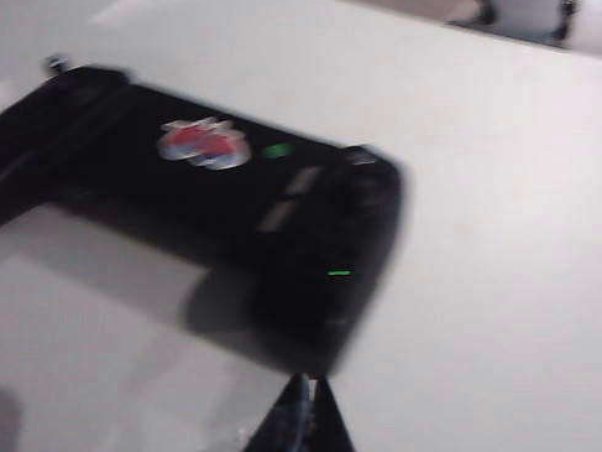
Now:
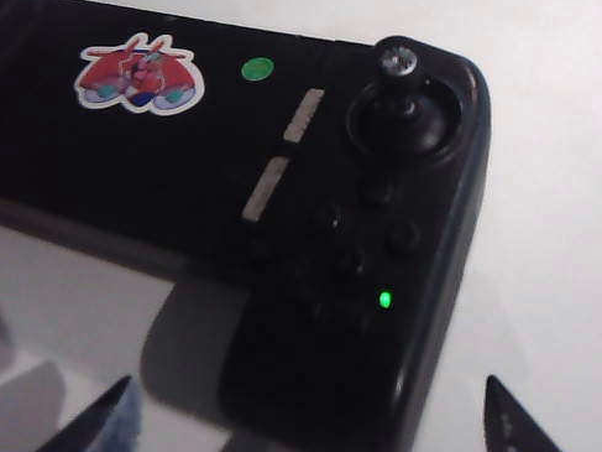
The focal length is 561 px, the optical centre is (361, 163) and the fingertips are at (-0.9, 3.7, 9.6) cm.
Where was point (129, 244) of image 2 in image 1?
[192, 236]
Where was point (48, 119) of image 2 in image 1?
[141, 161]
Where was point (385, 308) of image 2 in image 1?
[333, 276]
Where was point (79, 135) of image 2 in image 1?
[160, 173]
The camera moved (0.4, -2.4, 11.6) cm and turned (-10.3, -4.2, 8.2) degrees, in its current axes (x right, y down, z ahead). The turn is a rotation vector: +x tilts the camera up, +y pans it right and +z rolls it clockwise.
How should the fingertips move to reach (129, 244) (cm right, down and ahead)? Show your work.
Match in image 1: (192, 236)
Lens distortion: small
Without the rotation = (192, 236) rotated by (10.3, 4.2, -8.2) degrees = (242, 154)
Disparity in x = 242 - 129 = 113 px
Pixels from centre = 242 - 361 = -119 px
Depth = (focal length * move right - pixels from centre * move ahead) / disparity = (561 * 0.4 - (-119) * 11.6) / 113 = (224.4 - (-1380.4)) / 113 = 1604.8 / 113 = 14.2 cm
Right of the camera = (x - centre x) * depth / focal length = (129 - 361) * 14.2 / 561 = -5.9 cm
Down from the camera = (y - centre y) * depth / focal length = (244 - 163) * 14.2 / 561 = 2.1 cm
Offset = (right, down, depth) - fingertips = (-5.9, 2.1, 14.2) - (-0.9, 3.7, 9.6) = (-5.0, -1.6, 4.6) cm
Would closing now pinch that exact spot? no
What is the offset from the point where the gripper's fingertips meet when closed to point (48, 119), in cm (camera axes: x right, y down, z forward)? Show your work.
Match in image 1: (141, 161)
Lens distortion: small
Without the rotation = (141, 161) rotated by (10.3, 4.2, -8.2) degrees = (180, 89)
Disparity in x = 180 - 48 = 132 px
Pixels from centre = 180 - 361 = -181 px
Depth = (focal length * move right - pixels from centre * move ahead) / disparity = (561 * 0.4 - (-181) * 11.6) / 132 = (224.4 - (-2099.6)) / 132 = 2324 / 132 = 17.6 cm
Right of the camera = (x - centre x) * depth / focal length = (48 - 361) * 17.6 / 561 = -9.8 cm
Down from the camera = (y - centre y) * depth / focal length = (119 - 163) * 17.6 / 561 = -1.4 cm
Offset = (right, down, depth) - fingertips = (-9.8, -1.4, 17.6) - (-0.9, 3.7, 9.6) = (-8.9, -5.1, 8.0) cm
Would closing now pinch that exact spot? no
